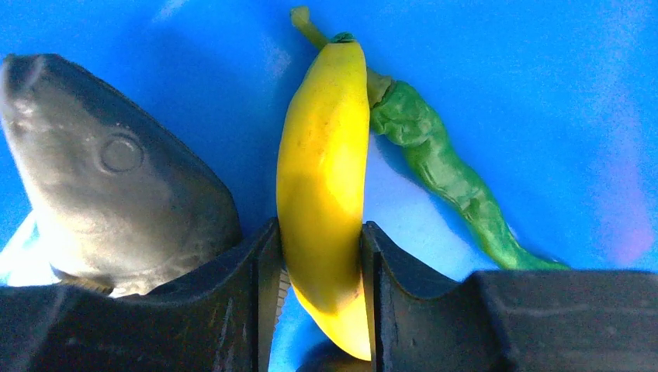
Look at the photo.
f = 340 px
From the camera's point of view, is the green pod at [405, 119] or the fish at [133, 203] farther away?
The green pod.
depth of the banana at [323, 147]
11.2 cm.
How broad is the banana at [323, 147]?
3.2 cm.
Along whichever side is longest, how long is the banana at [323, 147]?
11.2 cm.
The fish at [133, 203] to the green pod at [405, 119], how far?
10.0 cm.
